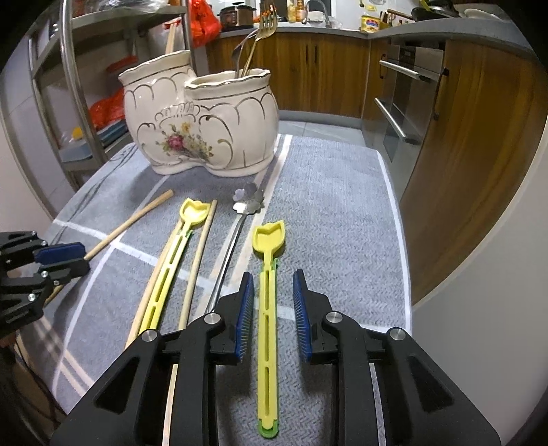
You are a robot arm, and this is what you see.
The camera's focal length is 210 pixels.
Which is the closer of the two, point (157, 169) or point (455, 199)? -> point (157, 169)
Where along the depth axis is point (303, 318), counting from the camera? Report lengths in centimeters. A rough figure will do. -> 8
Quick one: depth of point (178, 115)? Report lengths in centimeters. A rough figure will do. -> 16
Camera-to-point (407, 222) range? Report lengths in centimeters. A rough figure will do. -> 57
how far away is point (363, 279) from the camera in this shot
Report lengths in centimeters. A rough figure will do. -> 13
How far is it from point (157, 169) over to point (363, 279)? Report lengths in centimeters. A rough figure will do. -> 24
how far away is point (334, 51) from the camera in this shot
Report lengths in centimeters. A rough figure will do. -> 104
